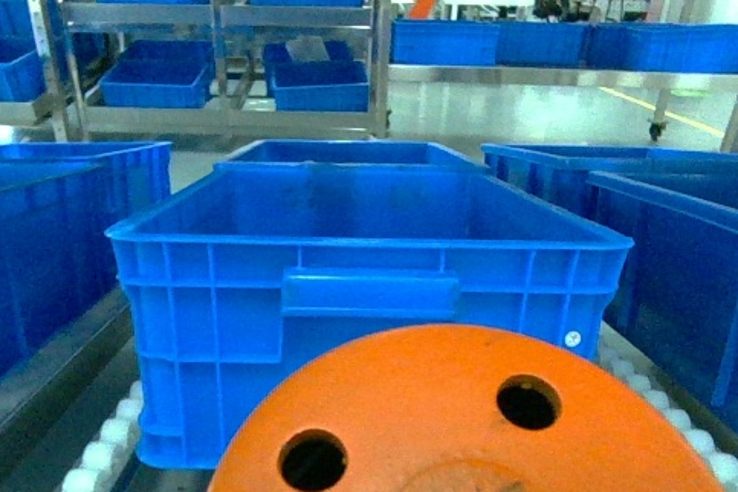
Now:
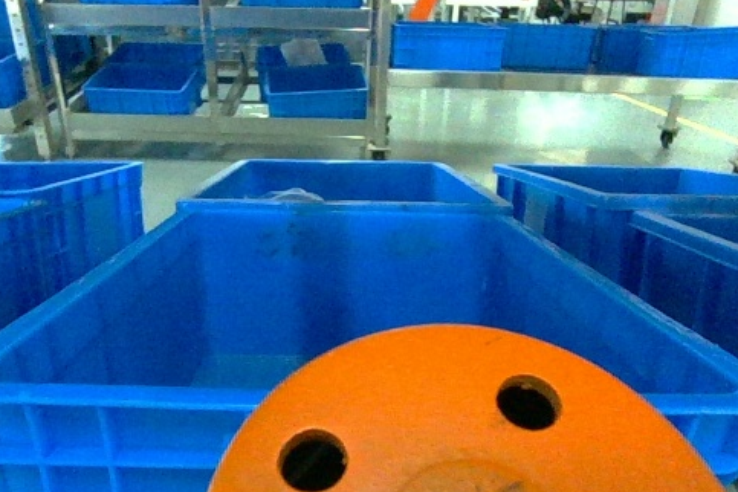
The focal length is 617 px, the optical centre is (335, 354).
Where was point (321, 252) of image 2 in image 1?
[333, 204]
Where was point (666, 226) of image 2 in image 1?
[616, 181]
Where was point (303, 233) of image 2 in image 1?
[318, 187]
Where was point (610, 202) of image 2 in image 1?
[570, 164]
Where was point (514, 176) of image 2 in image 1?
[497, 152]
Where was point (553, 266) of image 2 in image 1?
[515, 200]
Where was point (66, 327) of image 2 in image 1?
[162, 224]
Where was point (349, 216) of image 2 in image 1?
[356, 173]
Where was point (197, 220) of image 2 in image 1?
[232, 177]
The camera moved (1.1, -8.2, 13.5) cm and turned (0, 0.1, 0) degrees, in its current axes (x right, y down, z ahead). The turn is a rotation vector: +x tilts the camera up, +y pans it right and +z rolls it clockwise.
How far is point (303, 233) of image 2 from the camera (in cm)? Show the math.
Same point in image 1: (318, 187)
Lens distortion: small
Without the rotation = (318, 187) rotated by (0, -0.1, 0) degrees = (317, 187)
Parallax in y = 187 - 233 = -46 px
Pixels from centre = 187 - 354 = -167 px
Depth = (focal length * move down - pixels from centre * move ahead) / parallax = (617 * (-8.2) - (-167) * 13.5) / (-46) = (-5059.4 - (-2254.5)) / (-46) = -2804.9 / (-46) = 61.0 cm
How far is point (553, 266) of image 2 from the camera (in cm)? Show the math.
Same point in image 1: (515, 200)
Lens distortion: small
Without the rotation = (515, 200) rotated by (0, -0.1, 0) degrees = (514, 200)
Parallax in y = 200 - 266 = -66 px
Pixels from centre = 200 - 354 = -154 px
Depth = (focal length * move down - pixels from centre * move ahead) / parallax = (617 * (-8.2) - (-154) * 13.5) / (-66) = (-5059.4 - (-2079)) / (-66) = -2980.4 / (-66) = 45.2 cm
